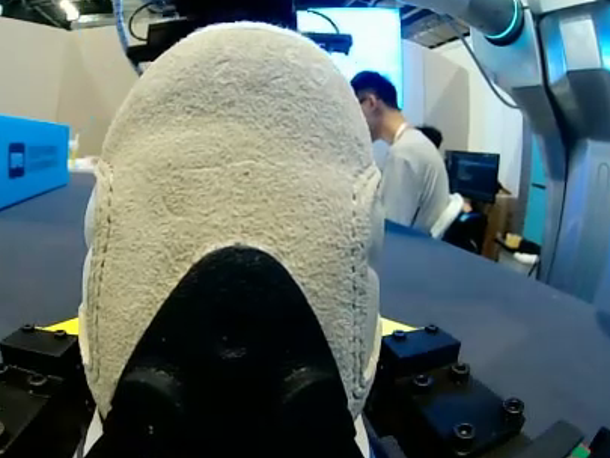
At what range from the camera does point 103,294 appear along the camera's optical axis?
0.189ft

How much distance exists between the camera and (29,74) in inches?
60.35

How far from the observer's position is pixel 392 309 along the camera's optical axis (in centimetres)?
22.8

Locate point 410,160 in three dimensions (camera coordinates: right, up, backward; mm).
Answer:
(352, 211, -990)

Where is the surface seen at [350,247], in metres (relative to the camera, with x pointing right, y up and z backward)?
(0.010, -0.004, -0.068)

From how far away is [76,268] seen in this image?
207 millimetres

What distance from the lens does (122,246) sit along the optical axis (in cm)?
5.9

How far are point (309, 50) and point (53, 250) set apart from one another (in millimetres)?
287

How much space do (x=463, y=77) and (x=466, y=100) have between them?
0.731ft

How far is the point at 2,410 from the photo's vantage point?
35 millimetres

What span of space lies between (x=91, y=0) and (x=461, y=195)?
6.020 meters

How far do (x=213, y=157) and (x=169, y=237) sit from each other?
19 millimetres

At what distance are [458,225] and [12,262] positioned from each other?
240.6 cm

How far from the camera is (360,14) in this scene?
5.389ft

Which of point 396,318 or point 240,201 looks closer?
point 240,201

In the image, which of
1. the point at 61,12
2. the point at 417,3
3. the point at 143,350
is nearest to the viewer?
the point at 143,350

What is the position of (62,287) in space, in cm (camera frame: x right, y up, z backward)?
(-16.6, -4.7, -17.5)

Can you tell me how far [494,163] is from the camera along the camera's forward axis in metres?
2.017

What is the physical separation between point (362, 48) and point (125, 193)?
6.514ft

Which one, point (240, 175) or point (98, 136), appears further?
point (98, 136)

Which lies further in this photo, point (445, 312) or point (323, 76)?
point (445, 312)

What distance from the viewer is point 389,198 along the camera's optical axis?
1.013 meters

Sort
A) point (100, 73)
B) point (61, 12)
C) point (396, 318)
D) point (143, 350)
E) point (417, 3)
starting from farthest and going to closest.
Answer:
point (61, 12) > point (100, 73) > point (417, 3) > point (396, 318) > point (143, 350)
